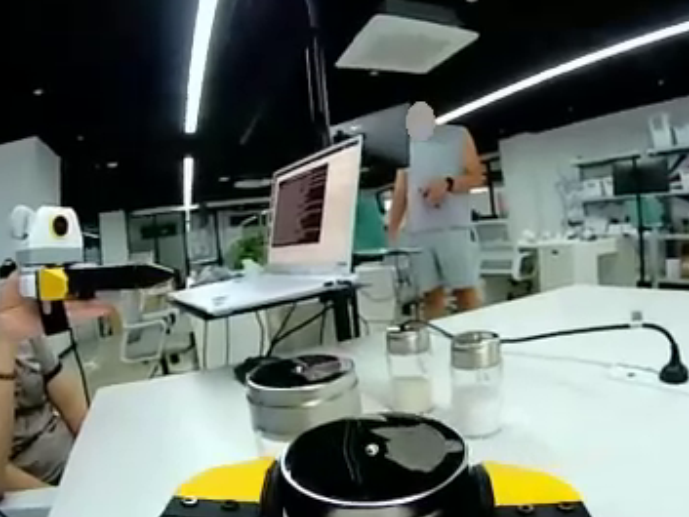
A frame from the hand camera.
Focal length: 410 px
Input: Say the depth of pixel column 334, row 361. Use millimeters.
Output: approximately 197 mm
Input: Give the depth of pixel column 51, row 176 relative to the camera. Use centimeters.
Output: approximately 416.4 cm
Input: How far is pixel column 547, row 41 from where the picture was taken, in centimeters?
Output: approximately 317.4 cm
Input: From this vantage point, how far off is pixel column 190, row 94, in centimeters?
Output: approximately 359.7 cm
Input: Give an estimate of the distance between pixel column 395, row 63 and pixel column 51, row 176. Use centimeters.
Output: approximately 426.1 cm
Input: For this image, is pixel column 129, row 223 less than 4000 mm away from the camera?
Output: no
